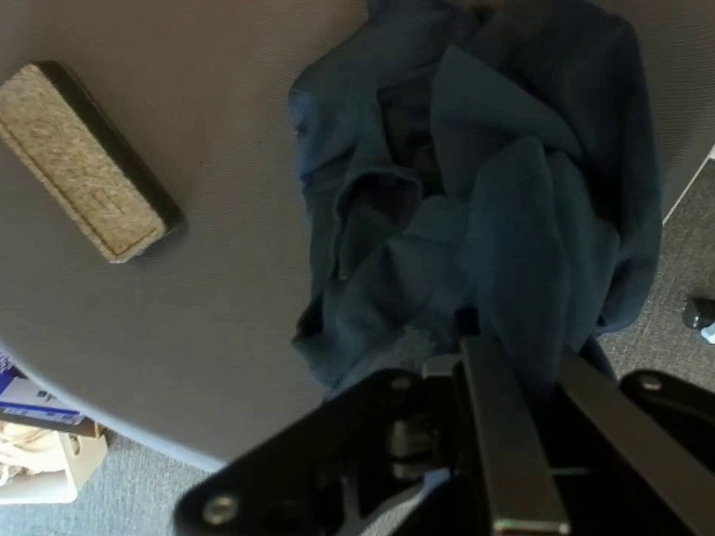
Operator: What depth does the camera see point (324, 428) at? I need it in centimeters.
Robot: roughly 10 centimeters
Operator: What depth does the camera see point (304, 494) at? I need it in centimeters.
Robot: roughly 9 centimeters
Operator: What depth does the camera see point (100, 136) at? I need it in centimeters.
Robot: roughly 37 centimeters
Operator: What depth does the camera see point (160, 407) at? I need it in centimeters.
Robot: roughly 46 centimeters
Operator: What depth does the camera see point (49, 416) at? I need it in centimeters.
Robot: roughly 115 centimeters
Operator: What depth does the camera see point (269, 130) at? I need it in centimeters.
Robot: roughly 37 centimeters
